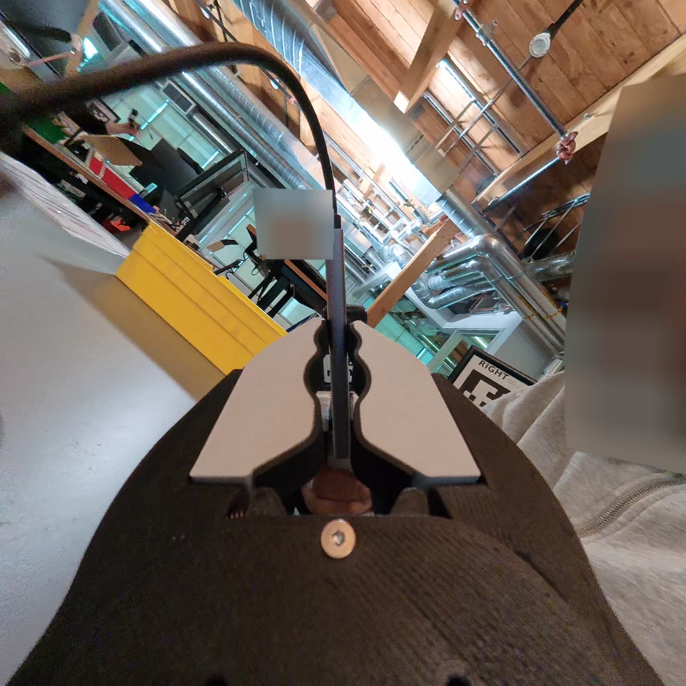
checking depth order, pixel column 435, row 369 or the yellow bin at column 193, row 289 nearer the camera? the yellow bin at column 193, row 289
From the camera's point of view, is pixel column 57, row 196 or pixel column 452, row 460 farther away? pixel column 57, row 196
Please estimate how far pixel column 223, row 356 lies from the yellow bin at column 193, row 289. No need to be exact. 11 cm
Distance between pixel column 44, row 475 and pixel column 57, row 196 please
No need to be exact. 75 cm
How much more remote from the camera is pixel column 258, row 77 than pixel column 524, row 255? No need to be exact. 134 cm
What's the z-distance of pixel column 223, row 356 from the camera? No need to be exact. 43 cm
